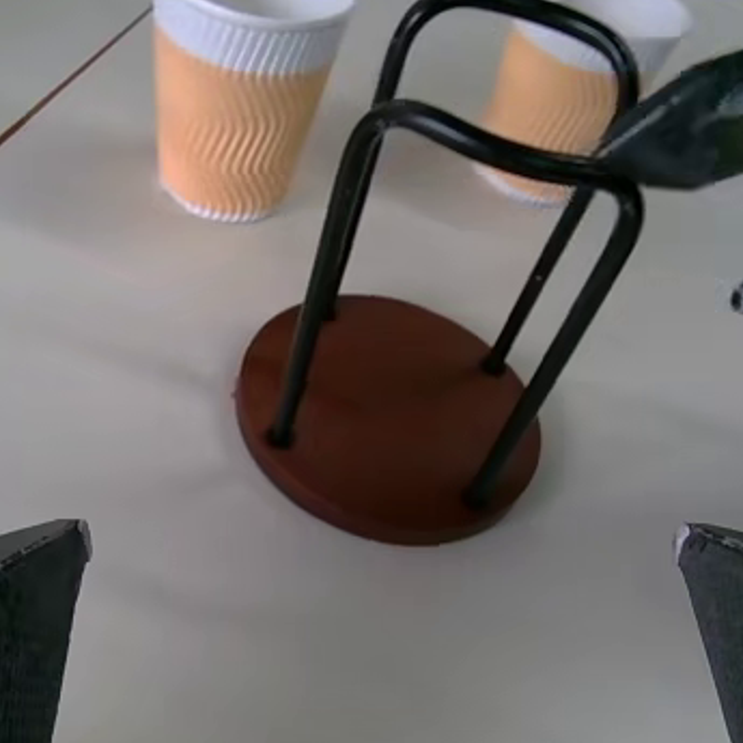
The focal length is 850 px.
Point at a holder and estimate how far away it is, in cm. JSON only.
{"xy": [414, 442], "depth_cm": 27.5}
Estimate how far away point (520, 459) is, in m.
0.28
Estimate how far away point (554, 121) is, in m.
0.36
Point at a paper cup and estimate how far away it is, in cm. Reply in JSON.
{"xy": [246, 37], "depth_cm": 27.2}
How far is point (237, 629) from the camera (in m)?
0.23
